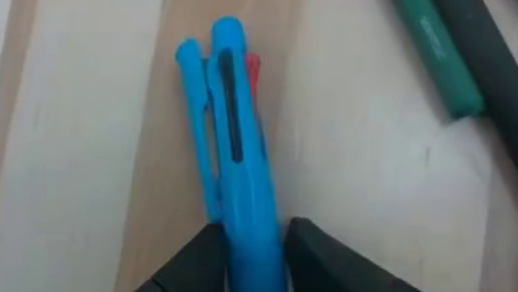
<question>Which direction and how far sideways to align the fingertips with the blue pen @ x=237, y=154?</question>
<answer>6 mm to the left.</answer>
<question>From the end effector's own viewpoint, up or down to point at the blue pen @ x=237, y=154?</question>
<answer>Up.</answer>
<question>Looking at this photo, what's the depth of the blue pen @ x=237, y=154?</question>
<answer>96 mm.</answer>
